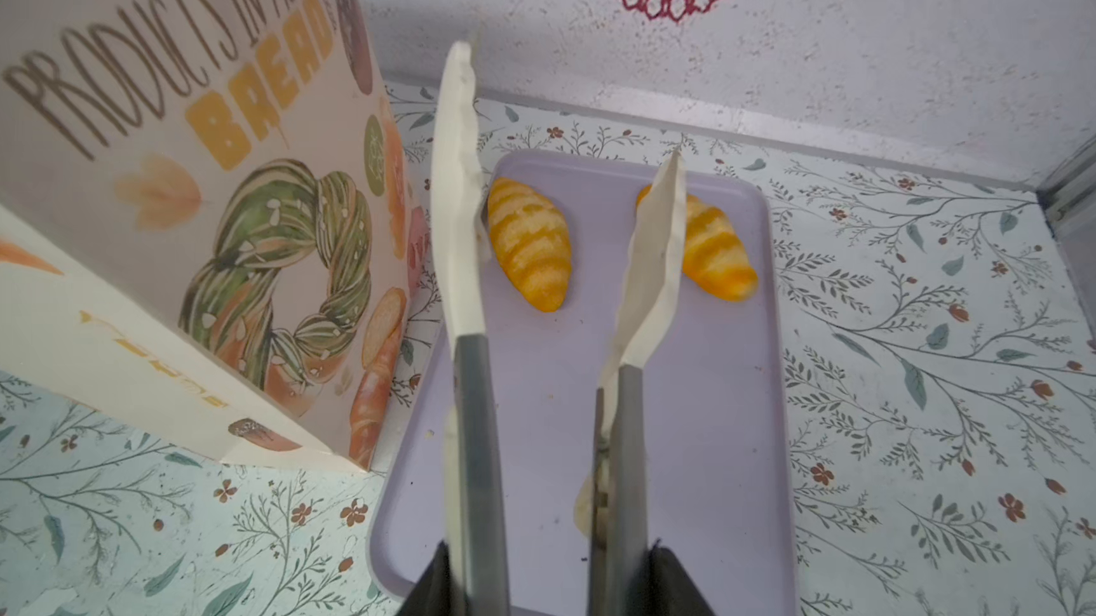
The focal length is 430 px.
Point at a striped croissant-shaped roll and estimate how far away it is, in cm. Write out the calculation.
Pixel: (529, 232)
Opposite edges: (523, 184), (538, 308)
Size in the image = √((538 − 523)² + (308 − 184)²) = 125 px
Physical size ≈ 10.7 cm
Depth = focal length × physical size ÷ size in the image = 430 × 10.7 ÷ 125 = 36.8 cm
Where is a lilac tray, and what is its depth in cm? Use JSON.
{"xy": [715, 404], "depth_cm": 32.5}
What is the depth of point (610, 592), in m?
0.08
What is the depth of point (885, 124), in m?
0.47
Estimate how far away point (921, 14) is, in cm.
38.4
